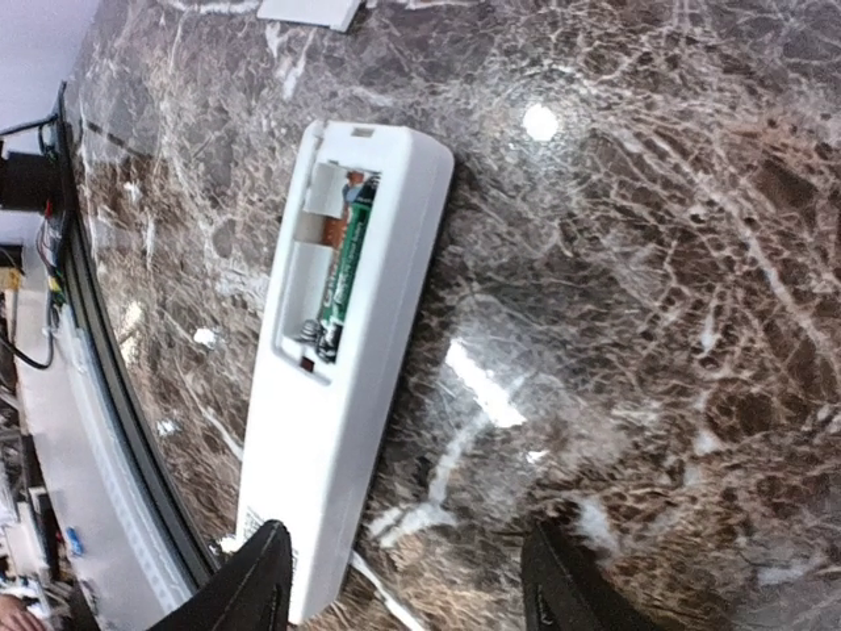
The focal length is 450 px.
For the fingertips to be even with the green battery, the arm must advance 0.032 meters.
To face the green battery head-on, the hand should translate 0.017 meters left and 0.047 meters up.
